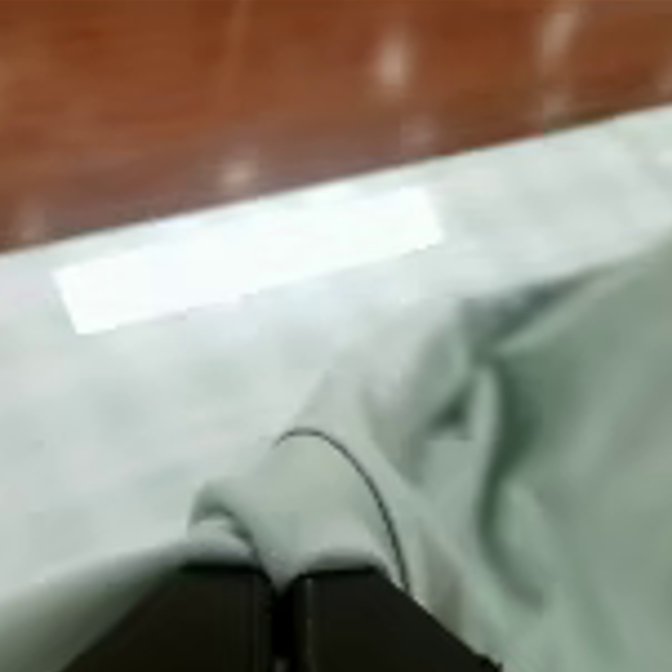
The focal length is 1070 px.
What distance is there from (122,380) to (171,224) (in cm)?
16.0

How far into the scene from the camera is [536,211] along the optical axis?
992 mm

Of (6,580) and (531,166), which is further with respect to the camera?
(531,166)

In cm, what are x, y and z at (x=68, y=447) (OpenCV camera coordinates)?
(-18.1, 7.5, 71.7)

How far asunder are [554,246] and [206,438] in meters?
0.389

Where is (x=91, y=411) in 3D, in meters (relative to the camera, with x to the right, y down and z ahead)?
(-0.170, 0.053, 0.739)

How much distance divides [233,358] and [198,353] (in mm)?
27

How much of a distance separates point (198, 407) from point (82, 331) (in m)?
0.102

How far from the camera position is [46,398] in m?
0.735

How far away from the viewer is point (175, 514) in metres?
0.709

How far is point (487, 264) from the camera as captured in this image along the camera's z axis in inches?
36.70

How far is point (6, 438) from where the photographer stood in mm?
708

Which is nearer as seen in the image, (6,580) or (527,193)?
(6,580)

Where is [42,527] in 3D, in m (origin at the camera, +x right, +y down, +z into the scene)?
(-0.189, 0.124, 0.679)

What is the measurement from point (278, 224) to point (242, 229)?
0.104 ft

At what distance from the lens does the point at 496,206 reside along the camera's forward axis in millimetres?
982

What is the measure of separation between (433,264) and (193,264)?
8.16 inches

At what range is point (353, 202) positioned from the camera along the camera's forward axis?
935mm

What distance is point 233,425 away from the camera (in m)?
0.766

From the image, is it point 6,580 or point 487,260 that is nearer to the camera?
point 6,580

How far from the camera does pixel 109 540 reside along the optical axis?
0.686 m
